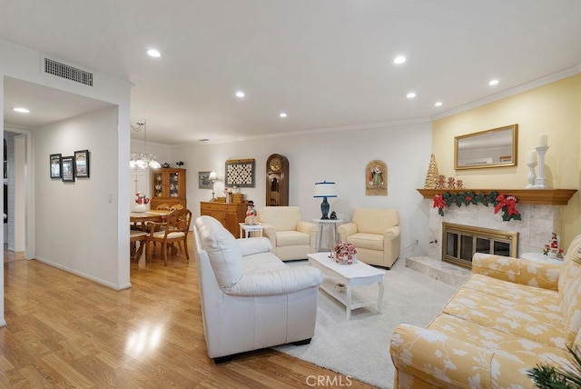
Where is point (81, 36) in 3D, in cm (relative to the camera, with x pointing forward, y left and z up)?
(229, 177, 133)

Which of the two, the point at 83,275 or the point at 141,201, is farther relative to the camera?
the point at 141,201

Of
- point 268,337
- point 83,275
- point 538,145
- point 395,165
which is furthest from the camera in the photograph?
point 395,165

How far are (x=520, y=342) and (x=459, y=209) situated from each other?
120 inches

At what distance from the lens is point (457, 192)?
3959 millimetres

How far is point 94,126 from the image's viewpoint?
3488 millimetres

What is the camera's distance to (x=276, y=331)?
2.01 metres

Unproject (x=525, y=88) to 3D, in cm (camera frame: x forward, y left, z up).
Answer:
(330, -286, 129)

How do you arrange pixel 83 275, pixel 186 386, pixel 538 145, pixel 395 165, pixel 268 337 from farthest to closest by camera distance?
1. pixel 395 165
2. pixel 83 275
3. pixel 538 145
4. pixel 268 337
5. pixel 186 386

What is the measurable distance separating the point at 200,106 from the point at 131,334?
319cm

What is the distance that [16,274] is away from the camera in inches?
146

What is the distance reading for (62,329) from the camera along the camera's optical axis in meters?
2.35

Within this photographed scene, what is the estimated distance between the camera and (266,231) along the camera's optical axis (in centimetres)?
449

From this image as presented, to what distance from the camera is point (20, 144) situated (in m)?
4.82

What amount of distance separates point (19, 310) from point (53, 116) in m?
2.50

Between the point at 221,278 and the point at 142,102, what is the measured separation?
3347mm

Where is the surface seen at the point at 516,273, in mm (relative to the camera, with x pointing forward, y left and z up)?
(2270, -1893, -656)

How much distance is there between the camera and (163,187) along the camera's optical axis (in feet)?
24.7

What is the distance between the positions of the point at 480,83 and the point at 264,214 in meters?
3.68

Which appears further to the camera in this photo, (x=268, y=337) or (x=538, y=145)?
(x=538, y=145)

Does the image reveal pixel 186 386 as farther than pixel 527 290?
No

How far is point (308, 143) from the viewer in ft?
19.2

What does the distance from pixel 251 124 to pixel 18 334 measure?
425 centimetres
